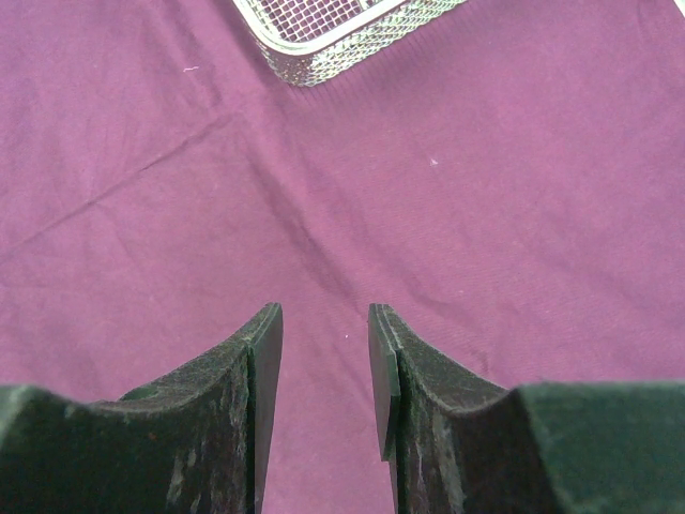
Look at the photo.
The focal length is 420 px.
1. Work out how far the spot at (112, 212) is from the spot at (182, 398).
A: 119 millimetres
B: 253 millimetres
C: 173 millimetres
D: 369 millimetres
B
2. Work out how far the spot at (197, 60) is from the spot at (444, 94).
A: 79 millimetres
B: 169 millimetres
B
3. Work out how far the spot at (370, 130) is from the spot at (314, 24).
A: 81 millimetres
B: 180 millimetres
C: 270 millimetres
D: 121 millimetres
A
